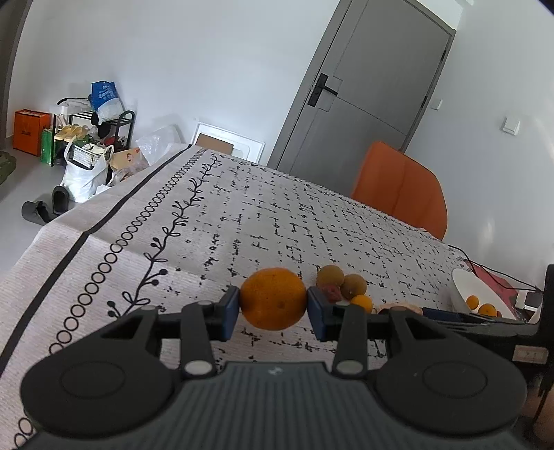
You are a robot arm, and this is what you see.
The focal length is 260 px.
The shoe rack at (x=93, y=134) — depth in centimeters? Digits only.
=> 134.0
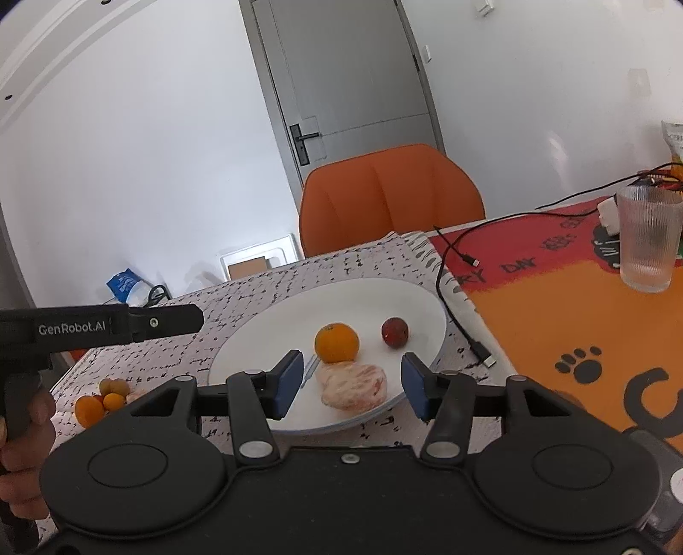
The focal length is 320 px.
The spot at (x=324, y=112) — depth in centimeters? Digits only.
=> 154.6
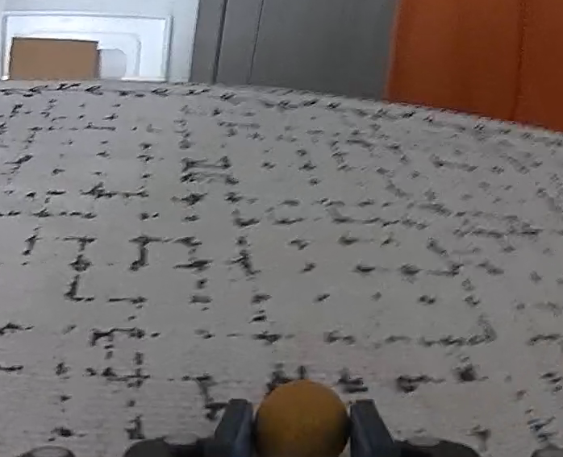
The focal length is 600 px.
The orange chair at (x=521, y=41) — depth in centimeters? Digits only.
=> 75.6
